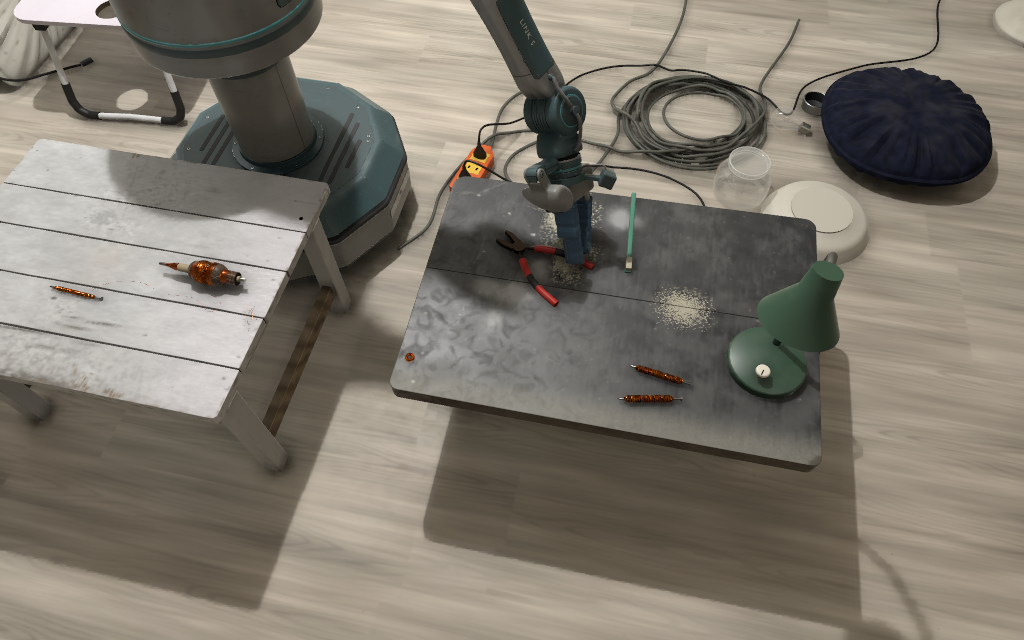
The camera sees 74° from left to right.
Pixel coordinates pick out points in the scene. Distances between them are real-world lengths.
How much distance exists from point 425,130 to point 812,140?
1.00 meters

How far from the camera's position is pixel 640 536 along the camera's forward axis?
1233 millimetres

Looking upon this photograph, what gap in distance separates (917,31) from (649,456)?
1.59m

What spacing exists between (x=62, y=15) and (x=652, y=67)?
150.2 centimetres

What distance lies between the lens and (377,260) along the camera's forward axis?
157.4 centimetres

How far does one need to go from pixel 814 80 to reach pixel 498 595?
1.58 metres

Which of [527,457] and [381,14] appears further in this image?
[381,14]

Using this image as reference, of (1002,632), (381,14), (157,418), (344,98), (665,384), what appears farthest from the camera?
(381,14)

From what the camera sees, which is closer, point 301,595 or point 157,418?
point 301,595

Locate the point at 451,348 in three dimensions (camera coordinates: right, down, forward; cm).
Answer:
(-9.9, 4.6, 111.3)

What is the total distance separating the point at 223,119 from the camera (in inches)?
60.64

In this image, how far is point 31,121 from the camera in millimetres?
1840

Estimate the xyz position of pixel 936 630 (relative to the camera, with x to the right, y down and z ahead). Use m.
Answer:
(0.711, 0.520, 1.144)

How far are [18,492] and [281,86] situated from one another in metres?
0.92

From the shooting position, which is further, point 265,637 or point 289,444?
point 289,444

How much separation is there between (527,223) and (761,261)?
0.42 m

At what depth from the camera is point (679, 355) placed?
3.608 ft

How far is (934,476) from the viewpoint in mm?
1285

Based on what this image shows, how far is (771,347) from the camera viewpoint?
3.536 feet

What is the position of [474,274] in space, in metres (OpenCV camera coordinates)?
(-0.065, -0.079, 1.192)

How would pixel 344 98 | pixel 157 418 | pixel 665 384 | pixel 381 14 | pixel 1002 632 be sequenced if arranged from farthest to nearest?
1. pixel 381 14
2. pixel 344 98
3. pixel 157 418
4. pixel 1002 632
5. pixel 665 384

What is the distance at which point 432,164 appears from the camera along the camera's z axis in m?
1.73

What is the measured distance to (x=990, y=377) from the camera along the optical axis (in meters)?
1.39
